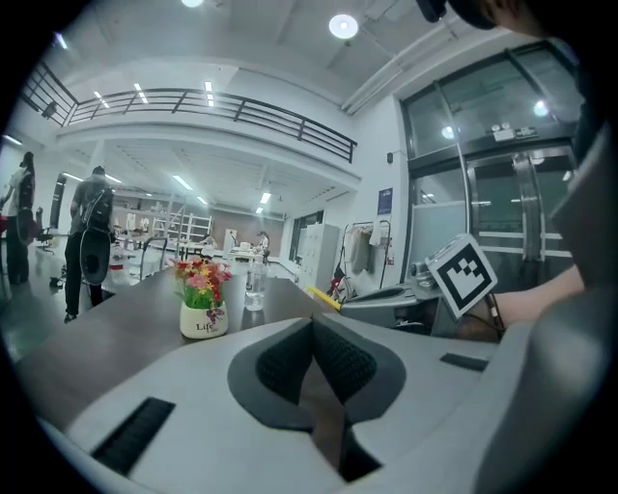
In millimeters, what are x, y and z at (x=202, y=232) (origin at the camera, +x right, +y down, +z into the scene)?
(-4770, -615, 5555)

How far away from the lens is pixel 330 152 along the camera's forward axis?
2835mm

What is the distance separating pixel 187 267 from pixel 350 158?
12.044ft

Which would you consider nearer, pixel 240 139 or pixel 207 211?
pixel 240 139

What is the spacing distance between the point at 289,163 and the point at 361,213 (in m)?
1.654

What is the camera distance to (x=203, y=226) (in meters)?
5.567

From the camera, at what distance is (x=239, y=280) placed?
80.5 centimetres

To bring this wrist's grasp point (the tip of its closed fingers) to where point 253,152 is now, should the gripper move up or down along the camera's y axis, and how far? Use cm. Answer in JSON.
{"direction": "up", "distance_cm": 156.0}

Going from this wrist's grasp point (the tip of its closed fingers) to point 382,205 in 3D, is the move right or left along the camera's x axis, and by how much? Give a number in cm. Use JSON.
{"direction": "right", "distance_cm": 123.7}

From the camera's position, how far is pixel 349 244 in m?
2.421

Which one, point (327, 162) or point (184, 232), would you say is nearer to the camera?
point (327, 162)

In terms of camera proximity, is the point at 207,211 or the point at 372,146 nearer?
the point at 372,146

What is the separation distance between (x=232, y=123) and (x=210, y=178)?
2.370m

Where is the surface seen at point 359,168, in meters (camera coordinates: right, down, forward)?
(1.082, -1.725, 2.926)

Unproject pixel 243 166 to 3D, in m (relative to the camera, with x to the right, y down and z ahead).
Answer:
(-1.496, -1.783, 2.863)

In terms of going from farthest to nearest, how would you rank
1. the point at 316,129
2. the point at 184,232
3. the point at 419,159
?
the point at 184,232 > the point at 316,129 > the point at 419,159

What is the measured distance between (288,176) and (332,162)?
3.905ft

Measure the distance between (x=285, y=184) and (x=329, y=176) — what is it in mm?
1573

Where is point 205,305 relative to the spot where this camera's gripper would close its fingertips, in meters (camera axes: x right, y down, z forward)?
(-0.253, 0.085, 0.172)

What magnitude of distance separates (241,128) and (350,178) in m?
2.209

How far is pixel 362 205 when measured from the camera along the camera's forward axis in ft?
9.125

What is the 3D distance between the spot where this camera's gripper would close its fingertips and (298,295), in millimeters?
670

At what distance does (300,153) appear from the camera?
7.731 ft

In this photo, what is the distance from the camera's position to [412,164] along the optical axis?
2.030m

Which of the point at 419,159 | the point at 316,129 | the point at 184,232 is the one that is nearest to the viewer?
the point at 419,159

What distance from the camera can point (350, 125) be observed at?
9.989 ft

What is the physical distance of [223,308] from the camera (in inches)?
12.97
